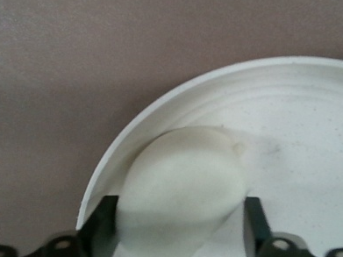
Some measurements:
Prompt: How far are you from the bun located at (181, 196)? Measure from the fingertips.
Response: 3.4 cm

